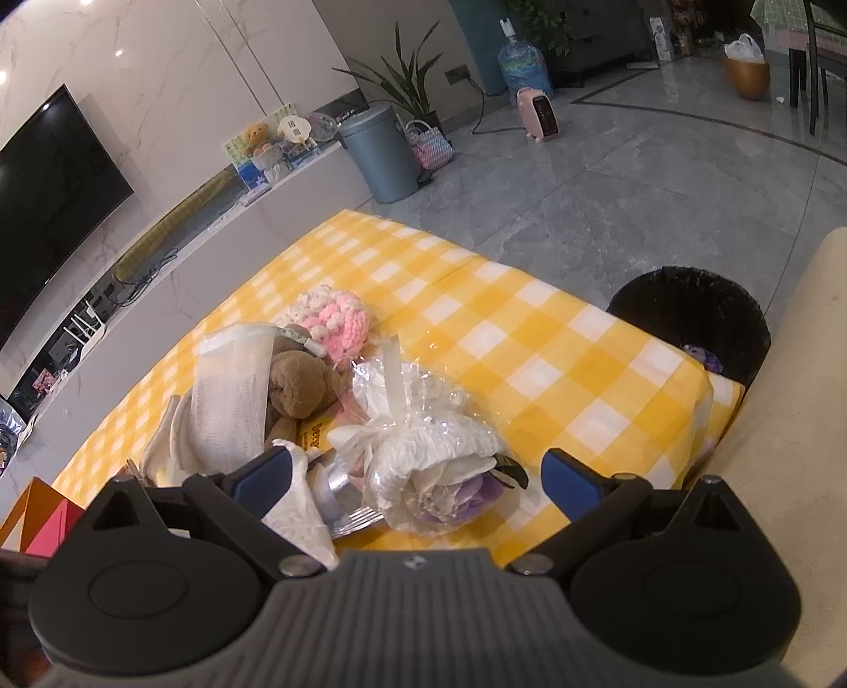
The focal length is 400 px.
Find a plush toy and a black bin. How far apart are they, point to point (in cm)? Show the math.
Plush toy: at (304, 383), depth ≈ 25.0 cm
Black bin: at (683, 307), depth ≈ 48.1 cm
Difference across the image ≈ 46.8 cm
Depth difference = 48.1 - 25.0 = 23.1 cm
Straight-line distance = √(difference across the image² + depth difference²) = √(46.8² + 23.1²) = 52.2 cm
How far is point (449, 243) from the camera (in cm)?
40.7
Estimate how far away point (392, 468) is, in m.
0.175
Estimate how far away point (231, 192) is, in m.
1.620
